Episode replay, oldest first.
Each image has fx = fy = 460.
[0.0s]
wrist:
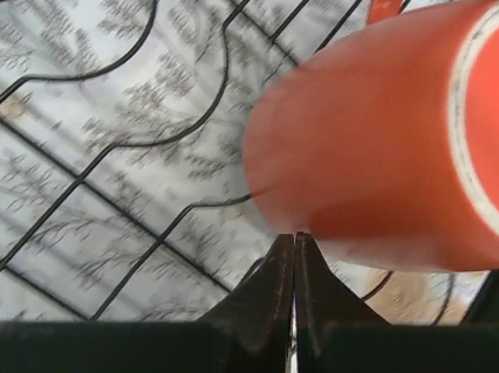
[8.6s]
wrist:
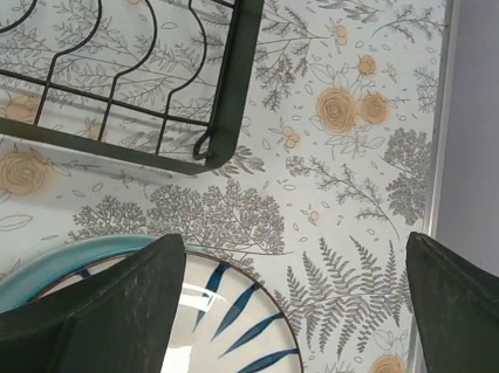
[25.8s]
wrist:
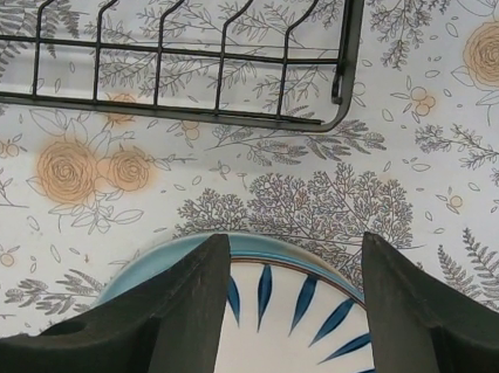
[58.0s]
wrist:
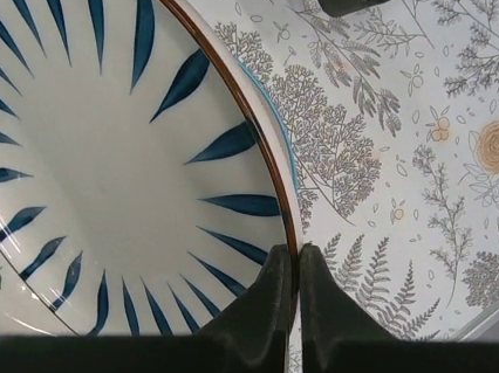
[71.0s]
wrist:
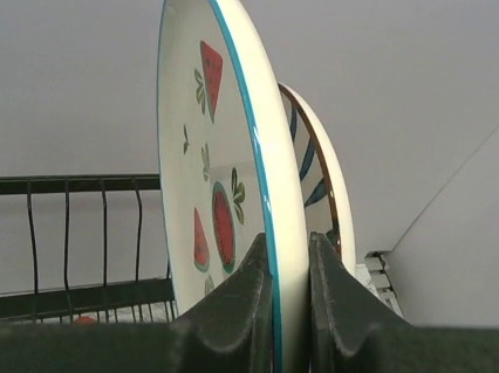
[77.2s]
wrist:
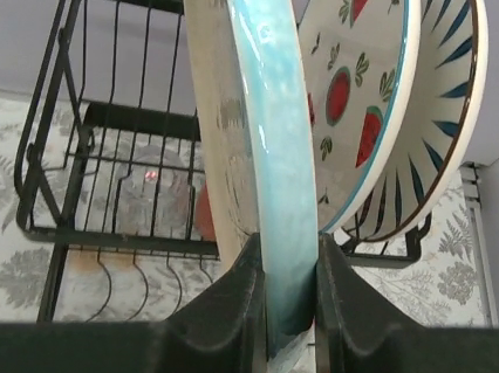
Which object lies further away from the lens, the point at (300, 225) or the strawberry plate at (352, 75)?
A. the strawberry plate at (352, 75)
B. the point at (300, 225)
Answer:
A
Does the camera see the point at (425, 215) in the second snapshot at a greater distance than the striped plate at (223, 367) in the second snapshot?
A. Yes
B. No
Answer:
A
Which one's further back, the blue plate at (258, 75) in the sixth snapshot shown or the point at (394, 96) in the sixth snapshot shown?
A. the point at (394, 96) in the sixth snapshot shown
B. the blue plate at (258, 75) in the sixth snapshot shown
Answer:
A
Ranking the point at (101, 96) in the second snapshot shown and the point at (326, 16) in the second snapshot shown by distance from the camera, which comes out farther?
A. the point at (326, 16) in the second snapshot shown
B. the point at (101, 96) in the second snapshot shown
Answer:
A
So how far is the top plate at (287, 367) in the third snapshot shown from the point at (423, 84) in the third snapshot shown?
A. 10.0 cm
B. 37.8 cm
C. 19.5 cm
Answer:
C
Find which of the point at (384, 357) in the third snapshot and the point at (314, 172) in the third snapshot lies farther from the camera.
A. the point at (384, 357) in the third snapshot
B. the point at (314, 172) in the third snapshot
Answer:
B
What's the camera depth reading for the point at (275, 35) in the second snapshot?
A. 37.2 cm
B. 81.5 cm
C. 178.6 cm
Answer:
A
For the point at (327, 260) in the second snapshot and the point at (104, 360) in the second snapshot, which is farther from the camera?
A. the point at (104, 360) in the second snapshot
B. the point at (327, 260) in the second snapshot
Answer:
B
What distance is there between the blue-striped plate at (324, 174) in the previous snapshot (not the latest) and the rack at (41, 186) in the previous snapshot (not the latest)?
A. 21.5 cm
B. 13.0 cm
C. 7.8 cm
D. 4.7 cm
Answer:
A
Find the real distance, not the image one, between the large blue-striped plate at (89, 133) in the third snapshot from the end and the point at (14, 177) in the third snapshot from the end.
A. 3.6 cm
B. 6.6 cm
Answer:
B
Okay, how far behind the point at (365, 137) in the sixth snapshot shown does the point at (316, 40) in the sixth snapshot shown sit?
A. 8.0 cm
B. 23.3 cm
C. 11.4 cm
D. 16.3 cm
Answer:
C
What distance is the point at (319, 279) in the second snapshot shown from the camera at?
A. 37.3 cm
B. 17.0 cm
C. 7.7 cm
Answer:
A
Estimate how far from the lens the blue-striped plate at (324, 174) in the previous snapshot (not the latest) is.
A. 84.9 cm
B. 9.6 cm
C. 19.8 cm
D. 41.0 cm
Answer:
C
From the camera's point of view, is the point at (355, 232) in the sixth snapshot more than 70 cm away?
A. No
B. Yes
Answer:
A
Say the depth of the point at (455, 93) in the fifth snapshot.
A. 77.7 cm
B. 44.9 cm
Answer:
B
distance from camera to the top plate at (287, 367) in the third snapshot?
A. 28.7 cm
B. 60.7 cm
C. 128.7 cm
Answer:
A
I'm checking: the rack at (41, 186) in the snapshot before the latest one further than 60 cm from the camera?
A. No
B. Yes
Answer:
A
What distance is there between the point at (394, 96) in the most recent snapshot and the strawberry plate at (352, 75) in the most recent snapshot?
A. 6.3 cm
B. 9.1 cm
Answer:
B
